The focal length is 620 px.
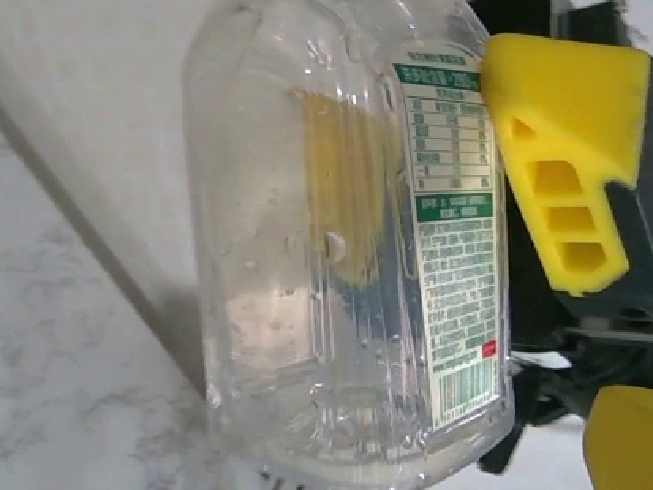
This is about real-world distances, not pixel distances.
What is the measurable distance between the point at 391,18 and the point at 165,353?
1.987 feet

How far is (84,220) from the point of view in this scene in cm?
70.0

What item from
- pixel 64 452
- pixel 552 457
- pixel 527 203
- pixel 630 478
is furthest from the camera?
pixel 552 457

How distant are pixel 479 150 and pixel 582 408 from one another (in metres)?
0.16

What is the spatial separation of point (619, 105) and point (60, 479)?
19.05 inches

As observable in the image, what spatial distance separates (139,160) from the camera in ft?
2.29

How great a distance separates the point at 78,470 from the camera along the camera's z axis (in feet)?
1.61

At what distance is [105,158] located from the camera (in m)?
0.71

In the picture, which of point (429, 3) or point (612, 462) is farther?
point (429, 3)

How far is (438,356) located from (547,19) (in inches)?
5.64

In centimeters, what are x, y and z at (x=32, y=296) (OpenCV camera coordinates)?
(-27.4, 4.8, 55.6)

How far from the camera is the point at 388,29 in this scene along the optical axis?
0.411 feet

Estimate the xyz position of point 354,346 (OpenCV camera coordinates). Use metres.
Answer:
(0.005, 0.020, 0.125)

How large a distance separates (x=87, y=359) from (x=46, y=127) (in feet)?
0.99

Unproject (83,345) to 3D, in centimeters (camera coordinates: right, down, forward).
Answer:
(-23.3, 9.6, 57.6)

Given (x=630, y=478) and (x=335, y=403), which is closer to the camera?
(x=630, y=478)

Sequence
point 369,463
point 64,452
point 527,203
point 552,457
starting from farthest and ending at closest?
point 552,457, point 64,452, point 527,203, point 369,463

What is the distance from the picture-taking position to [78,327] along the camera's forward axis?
58.4 cm

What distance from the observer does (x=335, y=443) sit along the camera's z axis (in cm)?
12.7

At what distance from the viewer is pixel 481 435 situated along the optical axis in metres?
0.14

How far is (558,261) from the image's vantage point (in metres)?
0.15

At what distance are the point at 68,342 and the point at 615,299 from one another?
51.8cm
